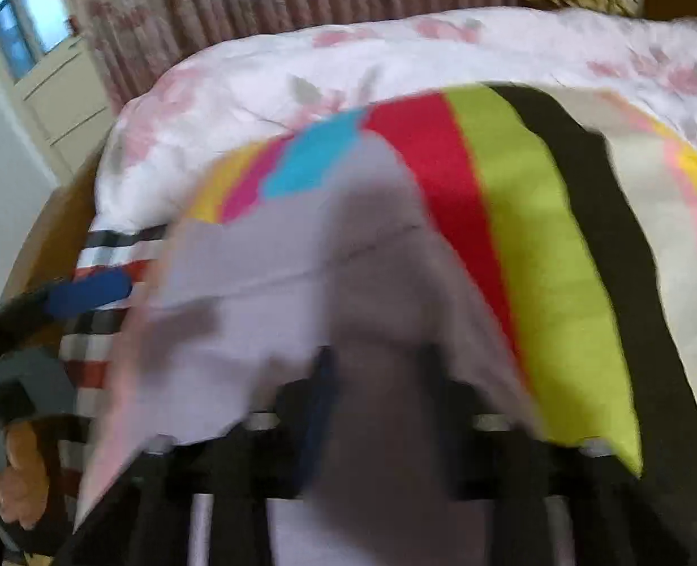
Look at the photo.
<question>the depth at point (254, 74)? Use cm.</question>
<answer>about 45.6cm</answer>
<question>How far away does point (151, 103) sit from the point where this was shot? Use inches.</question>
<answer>about 21.7in</answer>
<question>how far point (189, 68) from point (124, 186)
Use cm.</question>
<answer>about 29.2cm</answer>
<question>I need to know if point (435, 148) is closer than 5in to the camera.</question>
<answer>nope</answer>
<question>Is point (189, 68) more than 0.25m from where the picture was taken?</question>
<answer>yep</answer>
